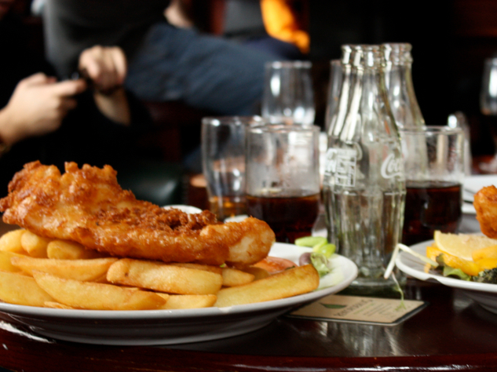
**distance camera the french fry @ <97, 294>
I need it in cm.**
68.9 cm

**What is the distance between the spot at pixel <53, 339> and the glass coke bottle @ <364, 170>, measured point to point? I need it in cm.**
29.0 cm

**I want the one farther from the camera, the fried fish fillet @ <124, 218> or the glass coke bottle @ <364, 170>.**
the glass coke bottle

**In terms of depth, which comes first from the camera: the spot at pixel <53, 339> or the spot at pixel <381, 162>?**
the spot at pixel <53, 339>

**What is the depth value of the spot at pixel <304, 133>? I need it in cm.**
95.2 cm

**Distance of the beer mat @ <360, 310> relative to the fried fish fillet @ <124, 218>? I need it in cm.**
19.0 cm

